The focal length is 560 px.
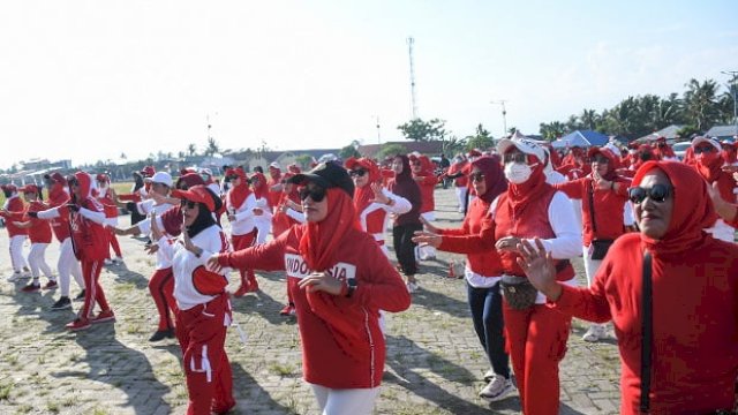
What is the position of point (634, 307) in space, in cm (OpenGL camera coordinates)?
(115, -43, -241)

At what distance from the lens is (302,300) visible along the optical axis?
10.7 ft

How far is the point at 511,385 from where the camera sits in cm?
512

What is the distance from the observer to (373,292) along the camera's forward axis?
2.91 m

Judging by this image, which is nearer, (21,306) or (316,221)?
(316,221)

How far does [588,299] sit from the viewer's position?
271 cm

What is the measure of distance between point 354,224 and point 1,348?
20.7 ft

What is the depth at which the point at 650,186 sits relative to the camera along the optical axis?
2340 millimetres

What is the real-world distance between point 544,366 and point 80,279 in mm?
7382

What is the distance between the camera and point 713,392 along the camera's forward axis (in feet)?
7.42

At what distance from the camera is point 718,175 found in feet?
26.3

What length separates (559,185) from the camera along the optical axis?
6512 mm

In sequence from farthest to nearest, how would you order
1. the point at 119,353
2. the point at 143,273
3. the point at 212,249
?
the point at 143,273, the point at 119,353, the point at 212,249

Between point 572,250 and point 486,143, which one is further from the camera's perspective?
point 486,143

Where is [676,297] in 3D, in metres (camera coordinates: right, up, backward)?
(1.26, -0.37, -2.29)

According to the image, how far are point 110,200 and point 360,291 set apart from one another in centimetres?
1221

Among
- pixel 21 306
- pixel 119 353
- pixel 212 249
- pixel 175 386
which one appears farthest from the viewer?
pixel 21 306

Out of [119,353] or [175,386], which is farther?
[119,353]

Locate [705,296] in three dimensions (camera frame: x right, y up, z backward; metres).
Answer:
(1.35, -0.36, -2.25)

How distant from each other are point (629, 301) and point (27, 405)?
18.1ft

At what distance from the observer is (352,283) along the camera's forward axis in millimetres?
2902

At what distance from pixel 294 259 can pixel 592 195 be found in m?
4.04

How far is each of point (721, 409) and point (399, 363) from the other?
13.4 ft
